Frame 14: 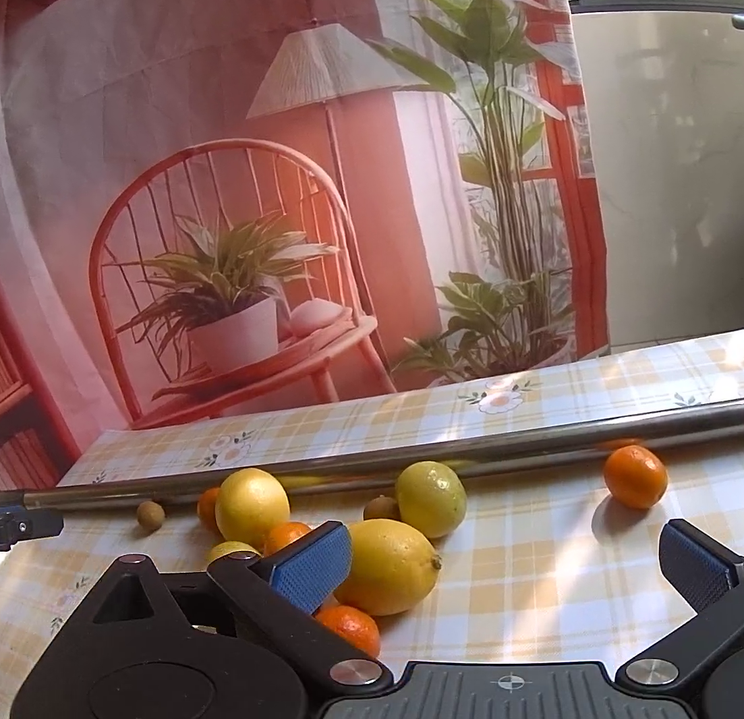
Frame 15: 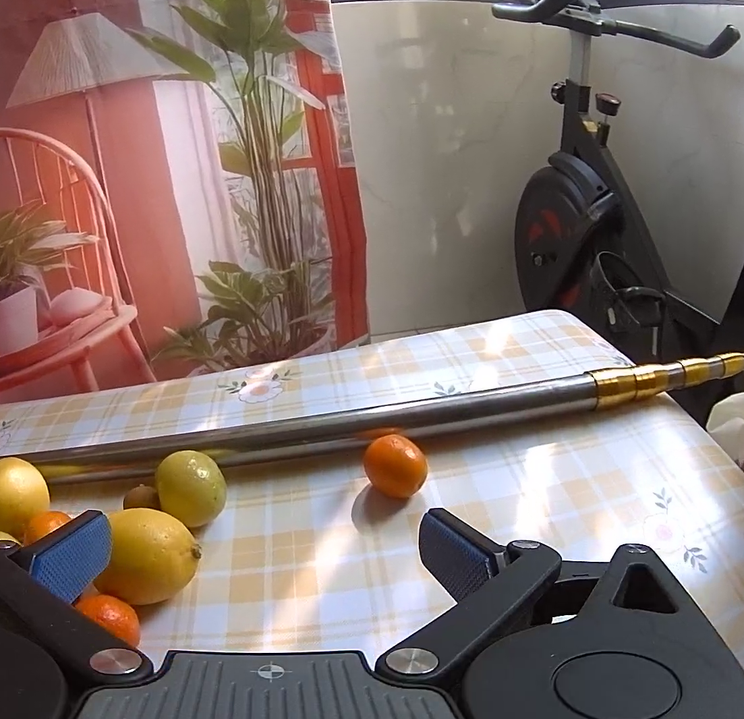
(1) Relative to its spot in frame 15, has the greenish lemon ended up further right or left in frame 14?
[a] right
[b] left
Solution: a
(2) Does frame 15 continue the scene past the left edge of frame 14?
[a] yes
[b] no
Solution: b
